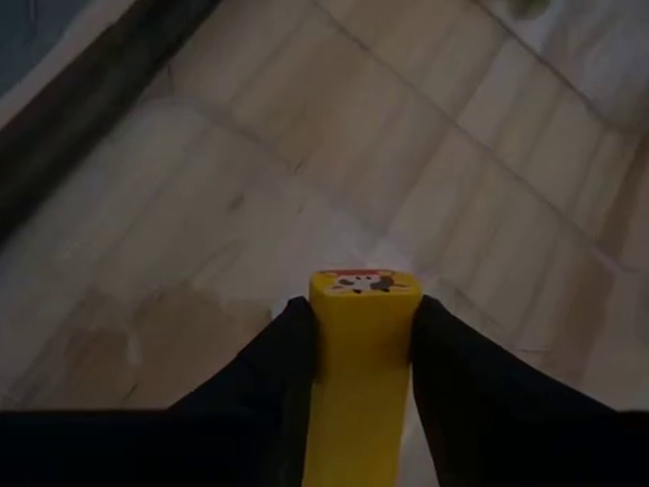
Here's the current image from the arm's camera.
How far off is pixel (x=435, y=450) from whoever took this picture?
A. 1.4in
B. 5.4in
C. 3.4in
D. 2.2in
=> C
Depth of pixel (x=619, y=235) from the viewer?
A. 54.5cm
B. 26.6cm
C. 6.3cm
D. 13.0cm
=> B
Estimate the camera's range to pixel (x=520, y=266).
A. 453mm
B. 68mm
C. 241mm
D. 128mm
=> C
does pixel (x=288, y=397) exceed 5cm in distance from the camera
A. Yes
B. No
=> A
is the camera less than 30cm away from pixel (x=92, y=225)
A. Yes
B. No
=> A
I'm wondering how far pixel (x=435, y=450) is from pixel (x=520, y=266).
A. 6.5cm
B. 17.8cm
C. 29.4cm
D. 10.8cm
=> B
